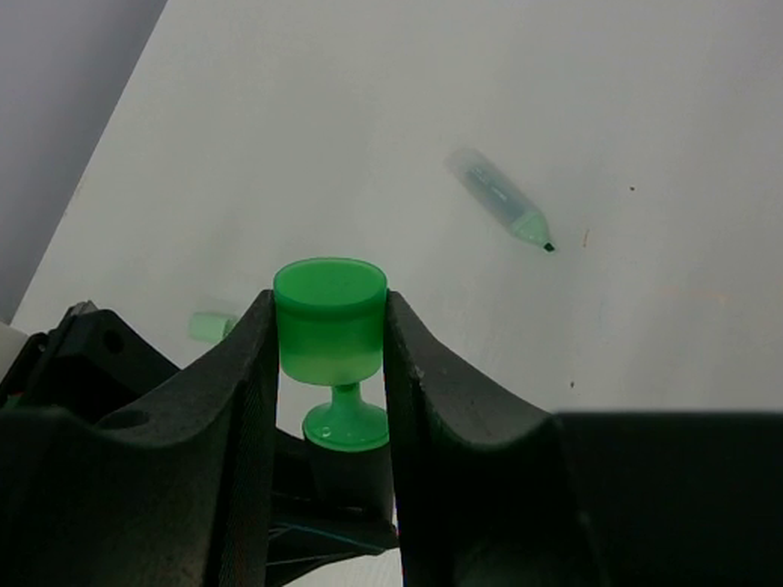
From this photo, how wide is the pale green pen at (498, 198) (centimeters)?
2.8 centimeters

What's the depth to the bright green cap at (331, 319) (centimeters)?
13.4 centimeters

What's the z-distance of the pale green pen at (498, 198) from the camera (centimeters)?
42.5 centimeters

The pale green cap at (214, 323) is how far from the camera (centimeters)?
48.8 centimeters

